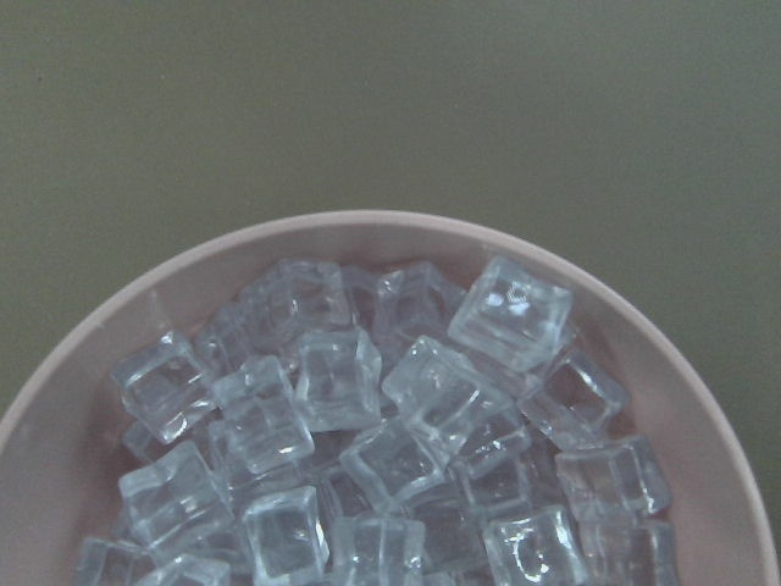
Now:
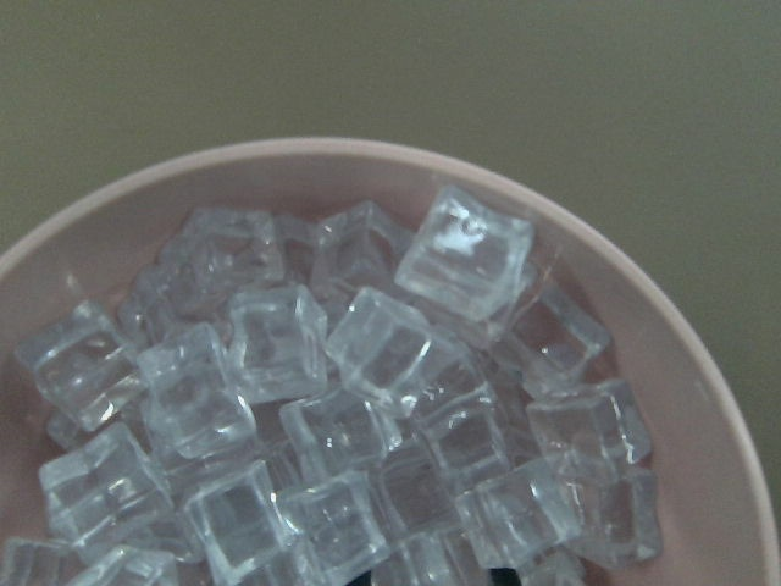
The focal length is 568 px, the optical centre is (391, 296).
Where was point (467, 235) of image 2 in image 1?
[514, 299]
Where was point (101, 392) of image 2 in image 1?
[179, 411]
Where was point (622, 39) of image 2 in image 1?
[646, 106]
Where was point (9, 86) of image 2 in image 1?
[86, 128]
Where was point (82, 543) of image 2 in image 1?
[154, 548]
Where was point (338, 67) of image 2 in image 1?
[385, 123]
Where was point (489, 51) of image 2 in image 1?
[523, 113]
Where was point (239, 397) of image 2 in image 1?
[301, 424]
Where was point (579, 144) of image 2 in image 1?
[602, 201]
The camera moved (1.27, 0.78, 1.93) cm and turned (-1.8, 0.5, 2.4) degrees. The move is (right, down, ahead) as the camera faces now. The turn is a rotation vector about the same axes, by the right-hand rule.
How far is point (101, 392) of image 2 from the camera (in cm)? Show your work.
In image 1: (179, 411)
Lens distortion: small
Corrected for the turn = (179, 411) rotated by (1.8, -0.5, -2.4) degrees = (179, 402)
Shift in x = 179 − 101 = 78 px
Pixels from centre = 179 − 391 = -212 px
Depth = (focal length × move right − pixels from centre × move ahead) / shift = (568 × 1.27 − (-212) × 1.93) / 78 = (721.36 − (-409.16)) / 78 = 1130.52 / 78 = 14.5 cm
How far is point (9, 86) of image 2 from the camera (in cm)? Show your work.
In image 1: (86, 128)
Lens distortion: small
Corrected for the turn = (86, 128) rotated by (1.8, -0.5, -2.4) degrees = (69, 121)
Shift in x = 69 − 9 = 60 px
Pixels from centre = 69 − 391 = -322 px
Depth = (focal length × move right − pixels from centre × move ahead) / shift = (568 × 1.27 − (-322) × 1.93) / 60 = (721.36 − (-621.46)) / 60 = 1342.82 / 60 = 22.4 cm
